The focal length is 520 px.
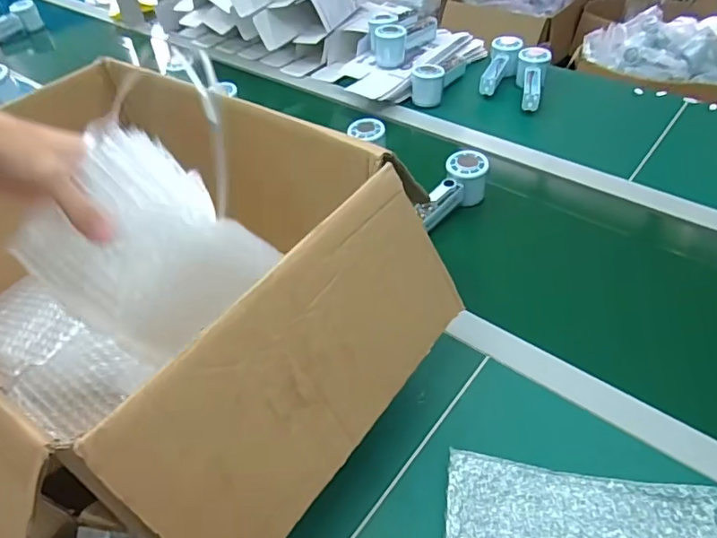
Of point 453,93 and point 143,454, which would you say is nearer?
point 143,454

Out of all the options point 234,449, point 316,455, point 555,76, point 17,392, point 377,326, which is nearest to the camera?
point 234,449

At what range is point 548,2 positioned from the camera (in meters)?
2.103

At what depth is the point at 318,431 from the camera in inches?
15.81

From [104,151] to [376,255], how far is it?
8.82 inches

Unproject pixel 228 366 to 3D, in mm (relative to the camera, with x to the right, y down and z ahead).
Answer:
(-87, 65, 349)

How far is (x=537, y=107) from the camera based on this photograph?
0.877 metres

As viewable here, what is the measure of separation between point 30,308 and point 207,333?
33.9 cm

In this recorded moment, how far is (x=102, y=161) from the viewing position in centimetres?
38.5

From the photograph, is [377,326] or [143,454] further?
[377,326]

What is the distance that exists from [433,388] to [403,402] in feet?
0.114

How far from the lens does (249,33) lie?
3.348 ft

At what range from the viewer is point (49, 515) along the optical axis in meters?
0.762

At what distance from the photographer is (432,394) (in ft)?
1.749

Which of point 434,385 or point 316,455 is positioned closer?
point 316,455

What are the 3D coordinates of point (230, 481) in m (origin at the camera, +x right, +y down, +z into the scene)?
(-0.086, 0.142, 0.349)

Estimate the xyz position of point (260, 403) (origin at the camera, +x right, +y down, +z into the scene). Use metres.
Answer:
(-0.069, 0.094, 0.365)

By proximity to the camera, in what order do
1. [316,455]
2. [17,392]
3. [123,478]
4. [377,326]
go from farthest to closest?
1. [17,392]
2. [377,326]
3. [316,455]
4. [123,478]

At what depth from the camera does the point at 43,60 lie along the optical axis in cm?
136.2

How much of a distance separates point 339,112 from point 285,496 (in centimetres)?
90.0

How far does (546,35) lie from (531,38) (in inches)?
2.39

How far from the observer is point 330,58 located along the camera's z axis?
1.050m

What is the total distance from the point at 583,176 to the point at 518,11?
5.218ft
